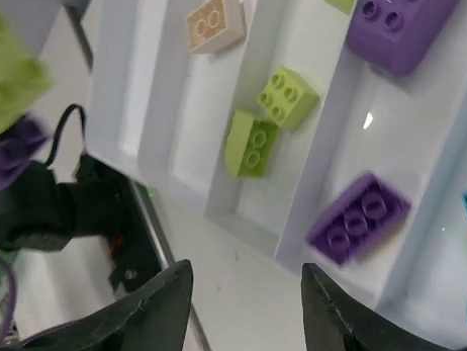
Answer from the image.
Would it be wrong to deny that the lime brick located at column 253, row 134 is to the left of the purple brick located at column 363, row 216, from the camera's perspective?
yes
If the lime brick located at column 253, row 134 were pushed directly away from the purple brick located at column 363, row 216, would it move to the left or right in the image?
left
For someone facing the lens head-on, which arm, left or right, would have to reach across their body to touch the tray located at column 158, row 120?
left
